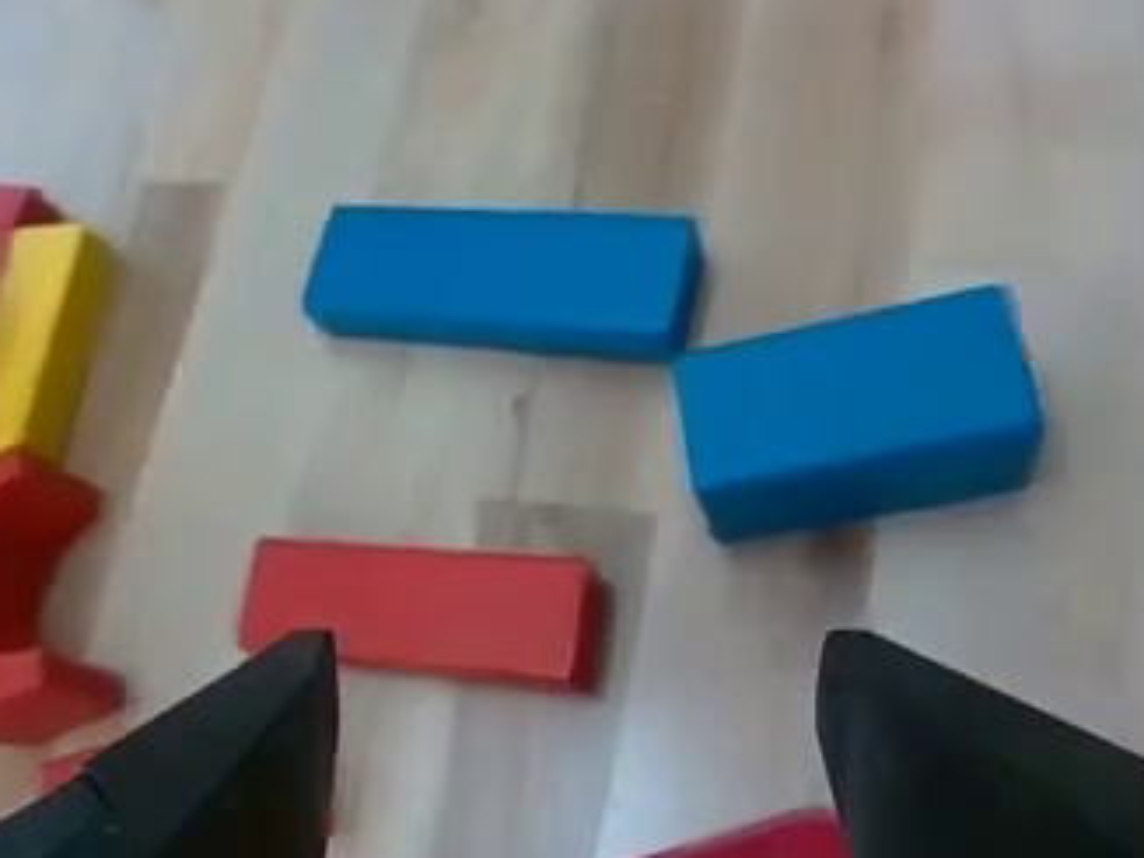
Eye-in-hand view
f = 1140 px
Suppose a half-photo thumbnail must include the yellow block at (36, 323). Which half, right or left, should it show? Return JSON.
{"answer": "left"}
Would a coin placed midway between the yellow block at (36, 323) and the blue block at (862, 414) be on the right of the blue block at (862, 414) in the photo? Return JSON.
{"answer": "no"}
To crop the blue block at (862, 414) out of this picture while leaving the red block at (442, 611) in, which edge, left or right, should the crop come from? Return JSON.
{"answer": "right"}
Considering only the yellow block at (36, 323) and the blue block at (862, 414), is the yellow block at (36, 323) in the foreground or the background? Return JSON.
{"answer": "the background"}
